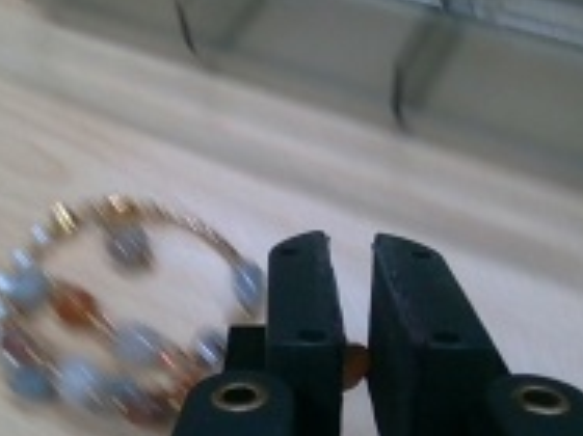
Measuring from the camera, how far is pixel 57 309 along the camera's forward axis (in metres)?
0.15

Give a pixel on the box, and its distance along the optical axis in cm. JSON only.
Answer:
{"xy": [385, 1], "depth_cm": 20.6}

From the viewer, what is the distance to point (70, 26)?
210mm

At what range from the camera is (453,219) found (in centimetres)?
15.8

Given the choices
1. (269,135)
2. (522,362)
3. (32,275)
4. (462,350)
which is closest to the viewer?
(462,350)

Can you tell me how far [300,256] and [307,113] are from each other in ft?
0.30

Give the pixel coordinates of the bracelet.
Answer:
[88,316]

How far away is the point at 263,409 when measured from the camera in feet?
0.22

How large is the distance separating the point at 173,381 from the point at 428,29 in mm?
123

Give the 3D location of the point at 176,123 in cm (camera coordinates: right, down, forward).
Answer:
(-3.1, -2.5, 18.3)

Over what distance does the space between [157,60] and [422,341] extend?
0.481 ft

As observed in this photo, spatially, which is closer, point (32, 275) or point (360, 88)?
point (32, 275)

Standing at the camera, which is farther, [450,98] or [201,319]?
[450,98]

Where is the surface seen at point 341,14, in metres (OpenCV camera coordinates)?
(0.015, -0.060, 0.204)

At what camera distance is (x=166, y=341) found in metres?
0.14

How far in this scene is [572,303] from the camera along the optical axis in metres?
0.14

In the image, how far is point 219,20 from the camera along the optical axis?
0.678 ft

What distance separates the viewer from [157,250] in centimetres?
15.9

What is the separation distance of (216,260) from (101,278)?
2.7 cm
